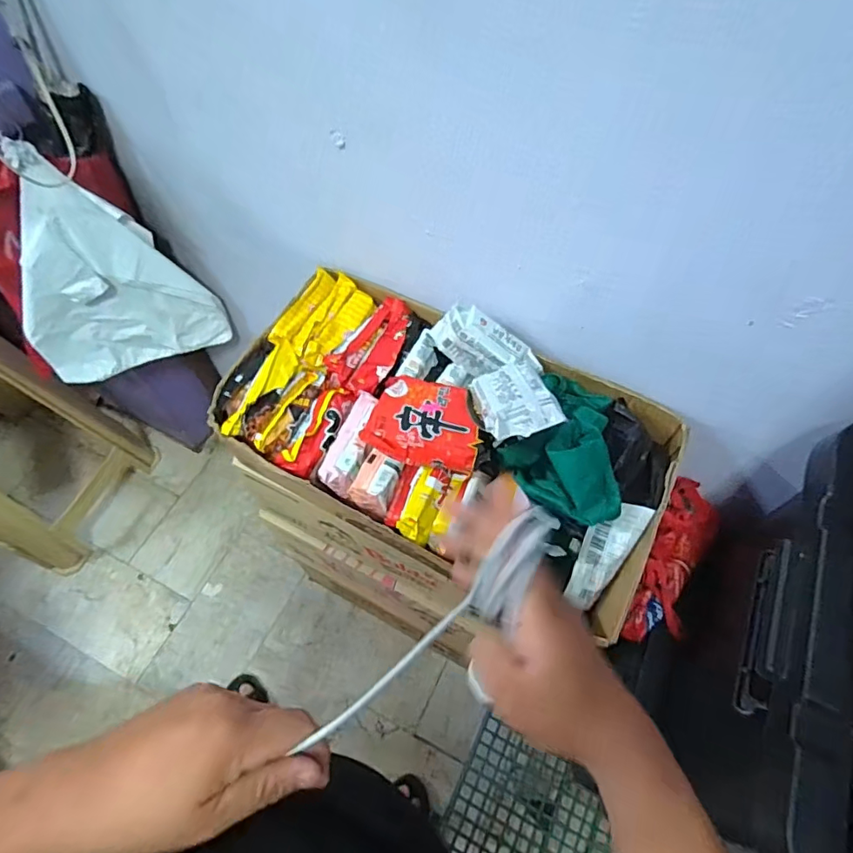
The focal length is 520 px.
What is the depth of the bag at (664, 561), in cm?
70.9
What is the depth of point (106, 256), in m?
0.808
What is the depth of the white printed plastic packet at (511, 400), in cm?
58.1
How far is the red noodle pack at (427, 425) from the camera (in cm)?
62.4
